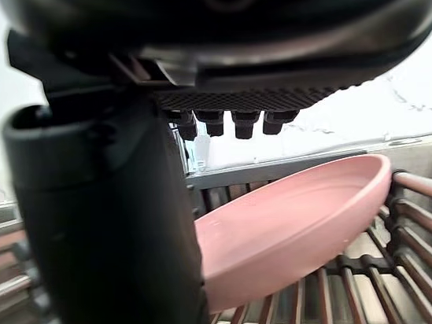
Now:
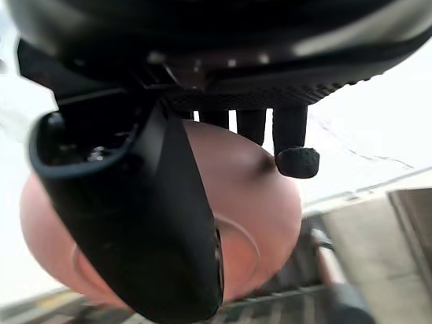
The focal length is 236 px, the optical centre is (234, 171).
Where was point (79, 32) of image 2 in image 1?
on the gripper
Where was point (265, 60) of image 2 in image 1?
on the gripper
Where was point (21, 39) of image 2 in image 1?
on the gripper
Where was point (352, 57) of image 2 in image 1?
on the gripper
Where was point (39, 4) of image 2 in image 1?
on the gripper
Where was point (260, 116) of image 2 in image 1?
on the gripper
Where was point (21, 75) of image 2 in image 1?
on the gripper
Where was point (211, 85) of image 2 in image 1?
on the gripper
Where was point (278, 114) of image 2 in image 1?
on the gripper
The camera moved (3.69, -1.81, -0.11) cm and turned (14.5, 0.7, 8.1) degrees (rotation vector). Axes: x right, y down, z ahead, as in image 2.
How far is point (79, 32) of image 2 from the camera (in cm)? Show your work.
Match in image 1: it moves with the camera, so can't triangulate
Estimated depth ≈ 4.8 cm
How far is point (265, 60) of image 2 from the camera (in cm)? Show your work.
Match in image 1: it moves with the camera, so can't triangulate
Estimated depth ≈ 5.4 cm
